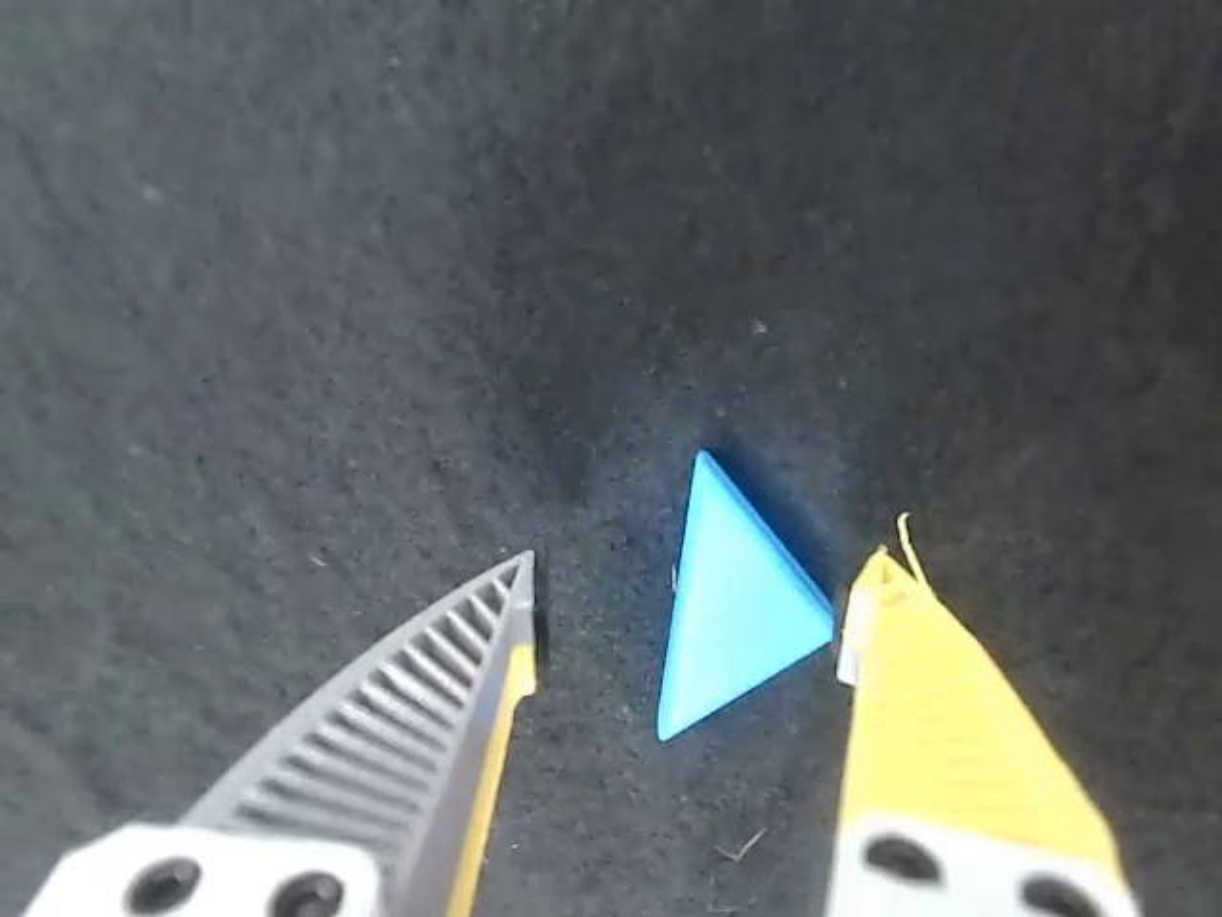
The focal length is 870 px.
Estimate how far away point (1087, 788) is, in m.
0.149
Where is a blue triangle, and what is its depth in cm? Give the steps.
Position in the image: (736, 612)
Opposite edges: (674, 594), (833, 614)
Apparent size = sqrt((833 - 674)**2 + (614 - 594)**2) = 160 px
True size ~ 2.5 cm
Depth = focal length * true size / apparent size = 870 * 2.5 / 160 = 13.6 cm
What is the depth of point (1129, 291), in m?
0.115
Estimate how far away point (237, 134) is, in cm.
11.2
